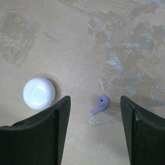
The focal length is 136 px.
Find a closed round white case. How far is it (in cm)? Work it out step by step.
Location: (39, 94)
Endpoints: (22, 93), (55, 93)
Apparent size = 55 - 22 = 33 px
Real size ~ 4.9 cm
Distance = focal length * real size / apparent size = 136 * 4.9 / 33 = 20.2 cm
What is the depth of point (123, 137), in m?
0.190
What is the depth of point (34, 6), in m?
0.225
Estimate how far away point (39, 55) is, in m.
0.220
